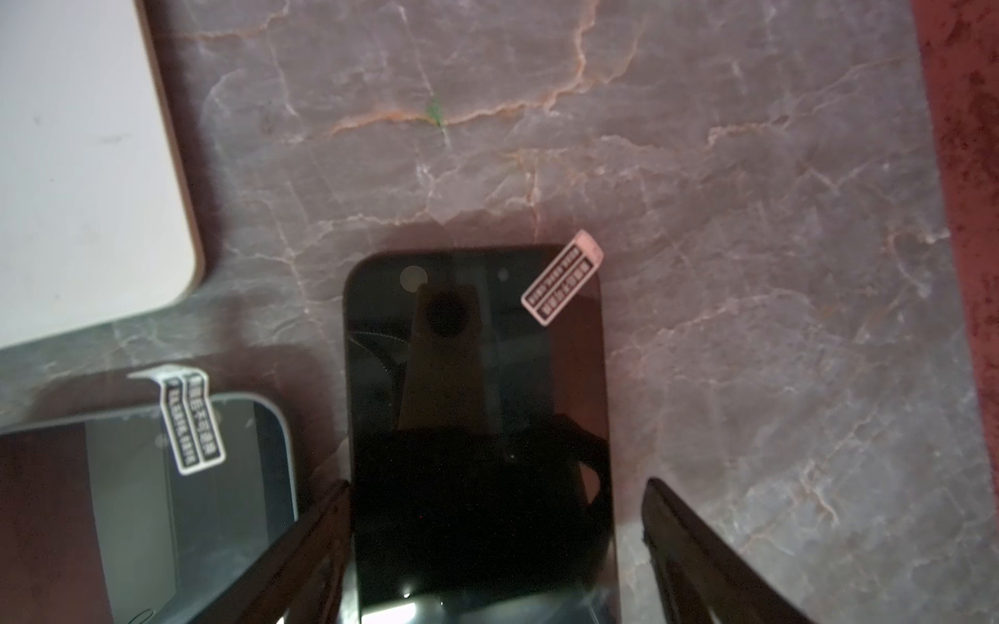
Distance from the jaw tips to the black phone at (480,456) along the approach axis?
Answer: 6 mm.
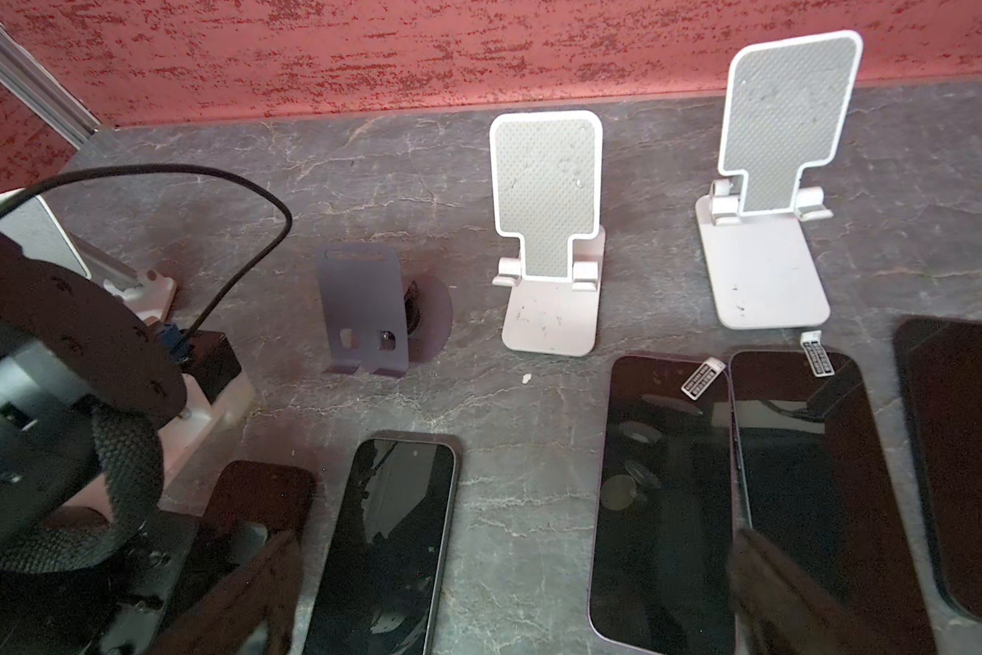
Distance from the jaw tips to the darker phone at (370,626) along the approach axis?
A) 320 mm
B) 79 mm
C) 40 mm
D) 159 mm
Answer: B) 79 mm
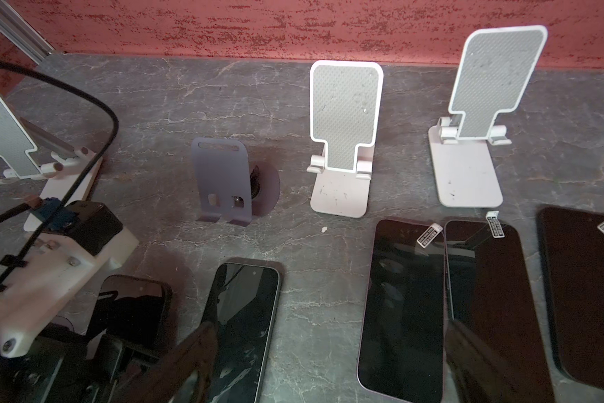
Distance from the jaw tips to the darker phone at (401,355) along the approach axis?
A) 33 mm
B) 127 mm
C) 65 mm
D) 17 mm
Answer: C) 65 mm
